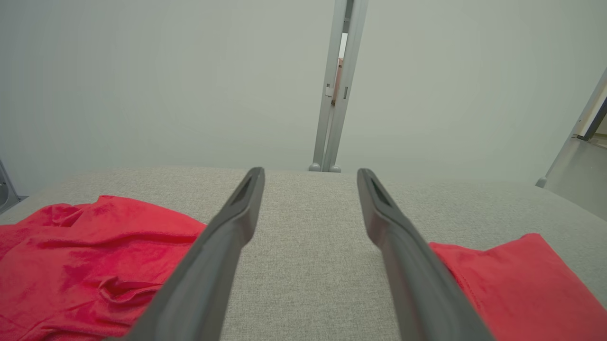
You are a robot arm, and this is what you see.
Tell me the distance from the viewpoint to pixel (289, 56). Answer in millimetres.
approximately 641 mm
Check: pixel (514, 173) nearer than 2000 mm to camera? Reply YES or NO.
YES
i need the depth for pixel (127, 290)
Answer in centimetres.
approximately 17.3 cm
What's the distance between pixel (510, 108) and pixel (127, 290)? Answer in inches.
approximately 42.2 in
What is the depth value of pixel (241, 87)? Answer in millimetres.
approximately 664 mm
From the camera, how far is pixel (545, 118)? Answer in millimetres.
approximately 794 mm
